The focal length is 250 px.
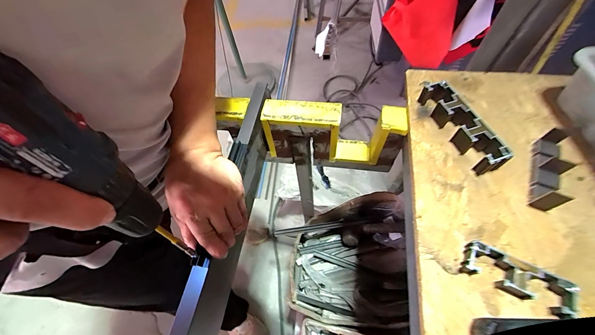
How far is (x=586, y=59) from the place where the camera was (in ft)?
0.99

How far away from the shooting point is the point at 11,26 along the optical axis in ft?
0.44

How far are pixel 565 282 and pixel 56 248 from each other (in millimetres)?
507

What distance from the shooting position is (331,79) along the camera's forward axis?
1.66m

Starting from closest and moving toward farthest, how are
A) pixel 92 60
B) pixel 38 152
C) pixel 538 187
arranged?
pixel 38 152, pixel 92 60, pixel 538 187

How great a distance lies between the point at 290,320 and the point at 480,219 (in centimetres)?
95.2

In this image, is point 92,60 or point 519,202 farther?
point 519,202

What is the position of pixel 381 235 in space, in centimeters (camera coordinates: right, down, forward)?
(26.2, 21.4, 78.5)

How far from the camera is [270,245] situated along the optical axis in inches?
47.38

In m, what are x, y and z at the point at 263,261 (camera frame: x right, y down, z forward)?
(-0.159, 0.441, 1.184)

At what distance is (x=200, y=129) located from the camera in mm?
324

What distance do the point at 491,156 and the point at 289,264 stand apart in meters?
0.97

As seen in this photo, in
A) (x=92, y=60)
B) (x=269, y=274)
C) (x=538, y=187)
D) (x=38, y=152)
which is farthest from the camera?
(x=269, y=274)

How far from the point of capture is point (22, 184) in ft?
0.43

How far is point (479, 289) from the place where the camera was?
0.812 feet

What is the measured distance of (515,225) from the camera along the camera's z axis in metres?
0.28

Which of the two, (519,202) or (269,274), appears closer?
(519,202)

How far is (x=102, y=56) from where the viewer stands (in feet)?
0.62

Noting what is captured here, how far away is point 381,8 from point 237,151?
1.32 m

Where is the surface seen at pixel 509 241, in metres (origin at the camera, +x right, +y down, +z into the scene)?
(0.227, 0.079, 0.268)

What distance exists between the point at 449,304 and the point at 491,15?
1286 millimetres

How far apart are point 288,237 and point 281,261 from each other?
113 millimetres

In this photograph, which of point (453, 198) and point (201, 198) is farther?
point (453, 198)
